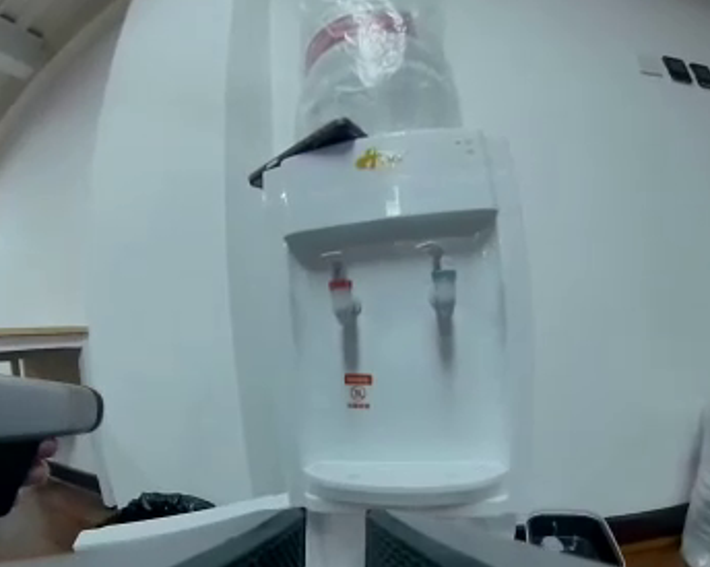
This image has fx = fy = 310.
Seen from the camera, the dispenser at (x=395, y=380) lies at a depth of 0.345 metres.
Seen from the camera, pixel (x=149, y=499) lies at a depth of 0.477 metres.
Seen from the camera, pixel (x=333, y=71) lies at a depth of 0.442 metres.
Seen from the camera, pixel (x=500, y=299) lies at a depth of 0.319 metres.
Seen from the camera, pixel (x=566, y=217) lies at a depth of 0.662 metres.
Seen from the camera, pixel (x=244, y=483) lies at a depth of 0.517 metres.
